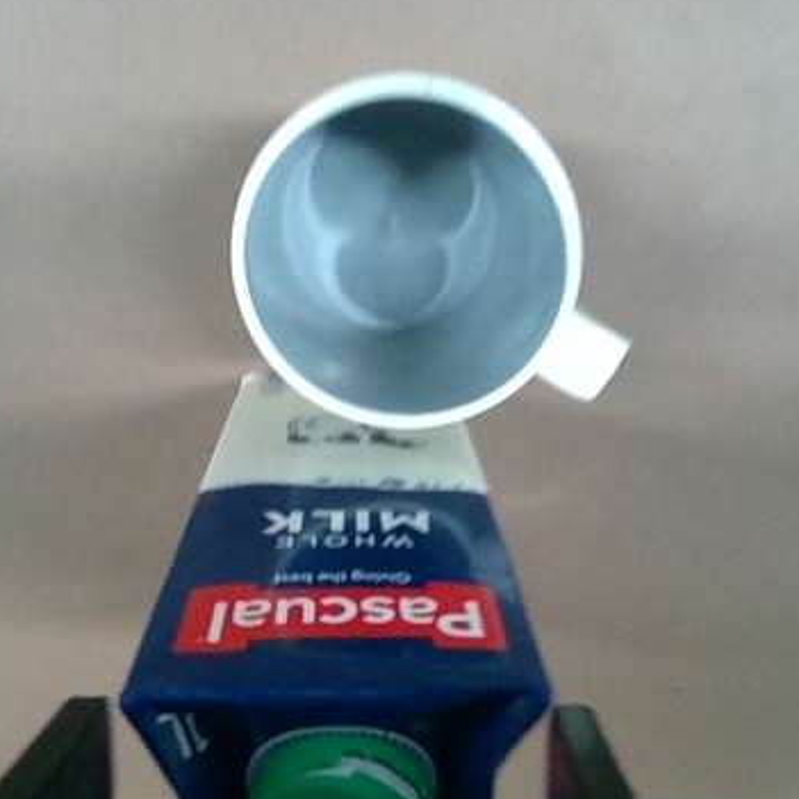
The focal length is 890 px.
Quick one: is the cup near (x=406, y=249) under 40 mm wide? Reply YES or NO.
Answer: NO.
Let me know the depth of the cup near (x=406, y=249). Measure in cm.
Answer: Roughly 29.1 cm from the viewpoint.
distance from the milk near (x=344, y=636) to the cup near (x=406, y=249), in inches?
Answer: About 6.7 in.
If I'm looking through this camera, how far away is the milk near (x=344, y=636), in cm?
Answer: The milk near (x=344, y=636) sits about 15.0 cm away.
